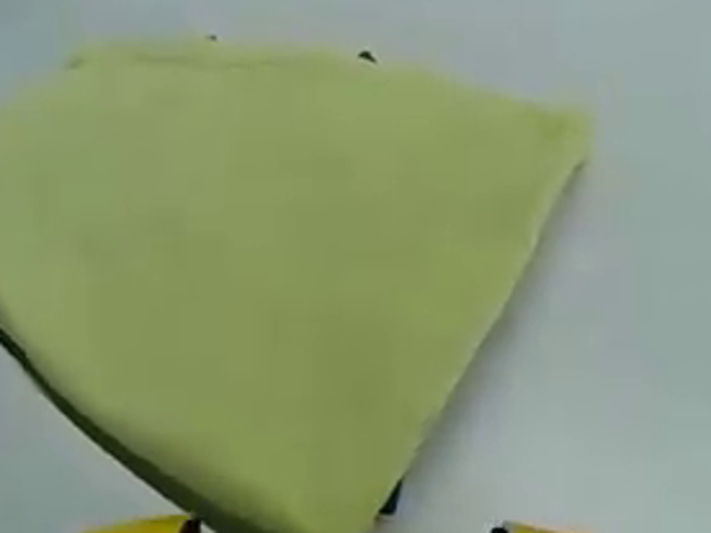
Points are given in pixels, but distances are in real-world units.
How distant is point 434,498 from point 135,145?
216 millimetres

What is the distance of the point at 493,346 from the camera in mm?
160

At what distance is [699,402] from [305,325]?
0.124 m

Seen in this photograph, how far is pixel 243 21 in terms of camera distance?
0.357m

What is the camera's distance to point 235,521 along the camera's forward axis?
13.3cm

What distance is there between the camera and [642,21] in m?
0.293

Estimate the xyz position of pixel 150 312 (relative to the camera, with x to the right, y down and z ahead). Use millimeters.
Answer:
(-71, 16, 179)

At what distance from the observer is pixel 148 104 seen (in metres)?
0.281

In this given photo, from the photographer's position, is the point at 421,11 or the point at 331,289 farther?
the point at 421,11

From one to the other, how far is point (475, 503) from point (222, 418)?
74 mm

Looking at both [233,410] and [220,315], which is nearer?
[233,410]

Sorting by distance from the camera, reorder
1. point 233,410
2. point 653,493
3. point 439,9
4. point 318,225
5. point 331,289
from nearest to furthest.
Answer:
point 653,493
point 233,410
point 331,289
point 318,225
point 439,9

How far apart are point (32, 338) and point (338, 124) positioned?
157 mm

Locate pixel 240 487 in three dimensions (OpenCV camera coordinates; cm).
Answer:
(-3.0, 5.9, 13.4)

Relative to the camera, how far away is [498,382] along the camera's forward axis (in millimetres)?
152

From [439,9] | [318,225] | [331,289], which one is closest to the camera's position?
[331,289]

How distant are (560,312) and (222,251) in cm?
11.9

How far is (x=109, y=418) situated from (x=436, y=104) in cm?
18.4

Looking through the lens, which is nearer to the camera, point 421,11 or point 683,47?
point 683,47

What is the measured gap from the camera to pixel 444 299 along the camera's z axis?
6.45 inches

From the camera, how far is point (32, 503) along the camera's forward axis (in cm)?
14.2

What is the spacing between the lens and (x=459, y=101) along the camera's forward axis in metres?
0.234

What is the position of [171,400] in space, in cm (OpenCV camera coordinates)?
(-5.5, 4.1, 15.4)
